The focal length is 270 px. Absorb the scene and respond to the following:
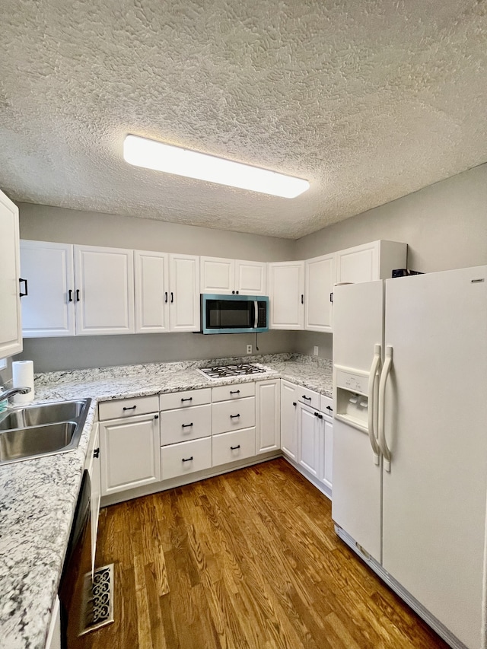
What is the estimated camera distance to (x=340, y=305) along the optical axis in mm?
1831

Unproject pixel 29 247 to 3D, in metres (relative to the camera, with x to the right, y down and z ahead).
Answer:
(-1.72, -0.62, 2.13)

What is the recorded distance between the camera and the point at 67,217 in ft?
8.21

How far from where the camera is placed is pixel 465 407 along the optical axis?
3.81ft

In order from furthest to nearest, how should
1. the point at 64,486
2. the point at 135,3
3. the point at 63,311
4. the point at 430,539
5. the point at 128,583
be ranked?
the point at 63,311, the point at 128,583, the point at 430,539, the point at 64,486, the point at 135,3

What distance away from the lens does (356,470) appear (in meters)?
1.70

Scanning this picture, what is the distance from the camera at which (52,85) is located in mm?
1127

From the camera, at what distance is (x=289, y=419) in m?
2.67

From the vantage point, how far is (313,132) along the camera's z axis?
142cm

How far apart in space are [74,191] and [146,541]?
2.68 m

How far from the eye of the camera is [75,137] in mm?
1468

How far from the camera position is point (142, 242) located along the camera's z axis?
110 inches

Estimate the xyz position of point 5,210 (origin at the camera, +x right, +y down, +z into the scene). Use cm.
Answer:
(-126, -60, 140)

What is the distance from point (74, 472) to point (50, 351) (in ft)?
5.81

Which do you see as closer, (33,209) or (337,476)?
(337,476)

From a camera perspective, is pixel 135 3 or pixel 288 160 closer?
pixel 135 3

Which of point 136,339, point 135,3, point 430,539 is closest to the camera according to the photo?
point 135,3

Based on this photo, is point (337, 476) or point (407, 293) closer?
point (407, 293)

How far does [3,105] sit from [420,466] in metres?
2.65

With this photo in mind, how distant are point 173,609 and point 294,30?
2.63 metres

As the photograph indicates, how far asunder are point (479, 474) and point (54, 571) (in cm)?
154

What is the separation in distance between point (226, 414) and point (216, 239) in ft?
6.45

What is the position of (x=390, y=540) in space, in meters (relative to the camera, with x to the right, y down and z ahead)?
(0.82, 1.20, 1.48)
